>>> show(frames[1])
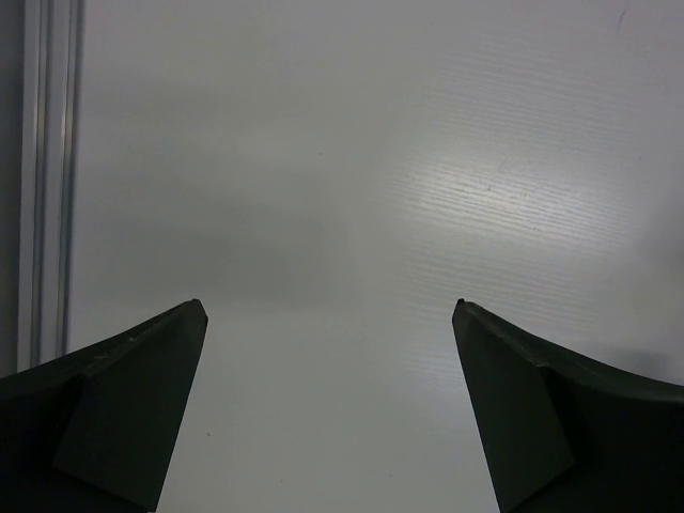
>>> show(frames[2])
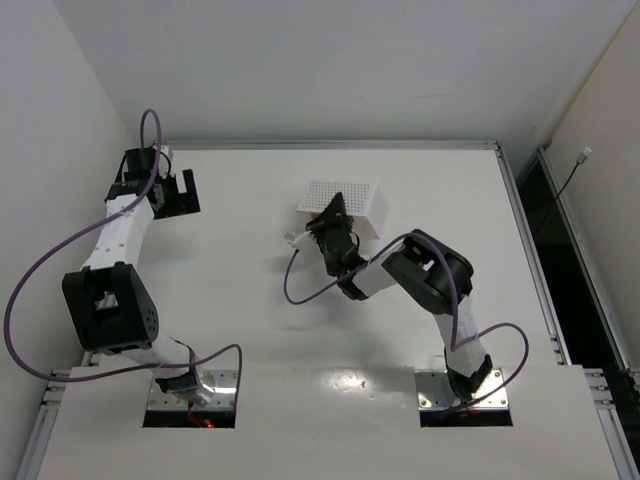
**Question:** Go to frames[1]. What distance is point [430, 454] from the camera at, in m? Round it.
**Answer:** 0.33

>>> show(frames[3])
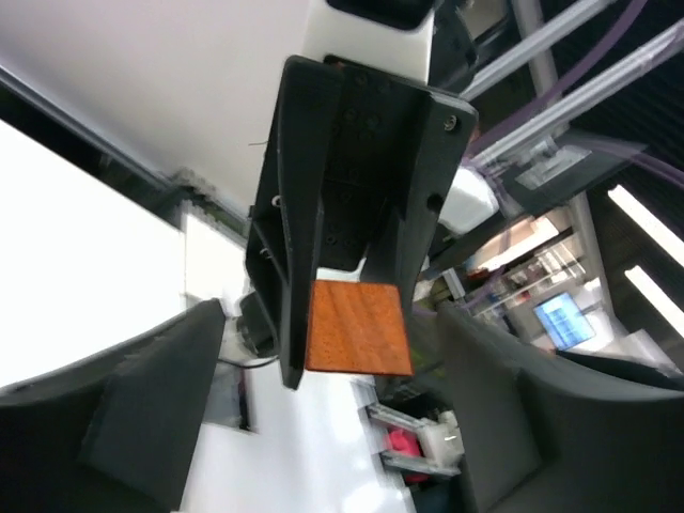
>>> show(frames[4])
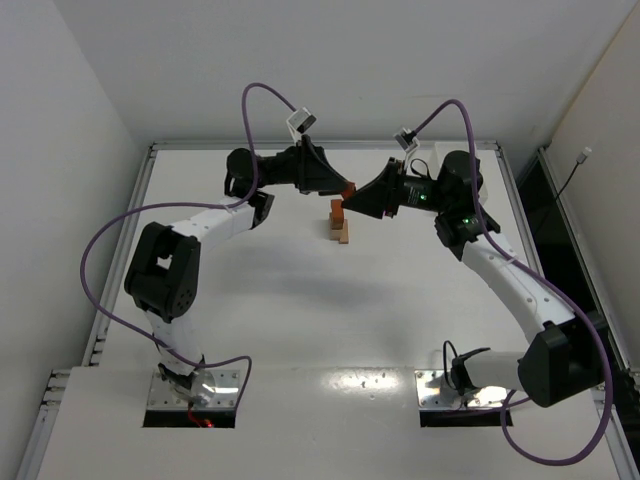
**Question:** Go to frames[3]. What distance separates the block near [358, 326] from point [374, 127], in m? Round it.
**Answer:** 0.10

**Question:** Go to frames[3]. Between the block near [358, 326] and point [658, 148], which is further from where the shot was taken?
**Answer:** point [658, 148]

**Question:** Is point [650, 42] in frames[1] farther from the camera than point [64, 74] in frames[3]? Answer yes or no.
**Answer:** no

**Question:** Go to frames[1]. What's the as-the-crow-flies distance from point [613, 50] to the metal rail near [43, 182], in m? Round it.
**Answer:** 0.39

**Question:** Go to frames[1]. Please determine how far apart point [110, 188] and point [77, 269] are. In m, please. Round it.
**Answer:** 0.06

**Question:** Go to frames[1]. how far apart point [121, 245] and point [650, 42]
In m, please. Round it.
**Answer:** 0.38

